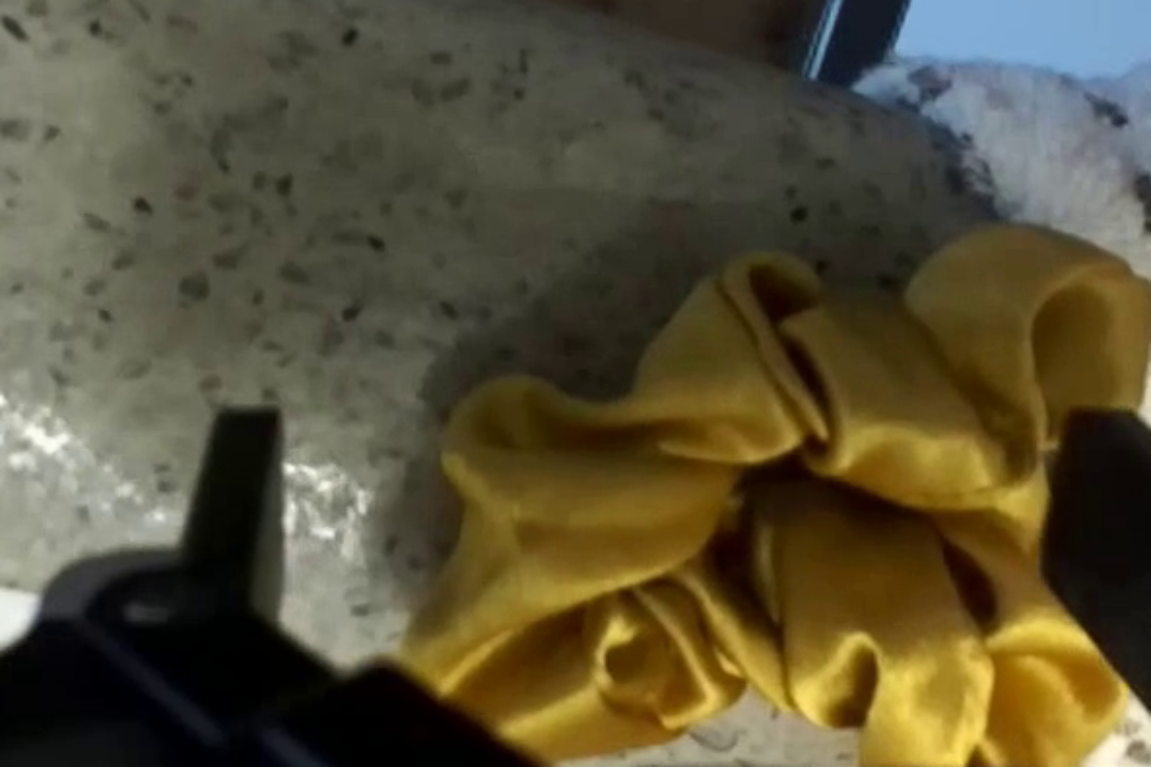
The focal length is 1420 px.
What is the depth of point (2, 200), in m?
0.18
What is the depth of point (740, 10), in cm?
107.9
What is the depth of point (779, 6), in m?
1.08
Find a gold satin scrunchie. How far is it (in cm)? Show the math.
Pixel: (759, 525)
Edges: (770, 699), (786, 259)
Span in pixels = sqrt((786 - 770)**2 + (699 - 259)**2) = 440 px
Physical span ~ 5.8 cm
Distance = focal length * physical span / span in pixels = 1420 * 5.8 / 440 = 18.7 cm
